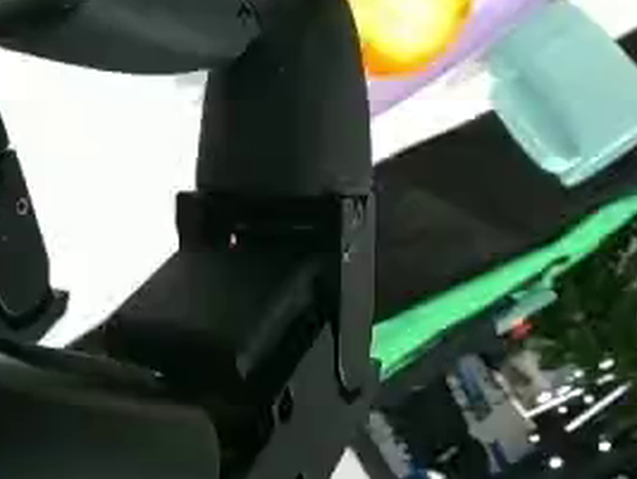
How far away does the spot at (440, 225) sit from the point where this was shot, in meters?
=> Around 1.026 meters.
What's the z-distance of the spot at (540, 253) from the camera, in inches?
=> I'd estimate 41.8 inches.
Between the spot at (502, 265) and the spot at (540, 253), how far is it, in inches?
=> My estimate is 2.2 inches.
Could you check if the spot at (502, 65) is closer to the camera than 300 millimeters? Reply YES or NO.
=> NO
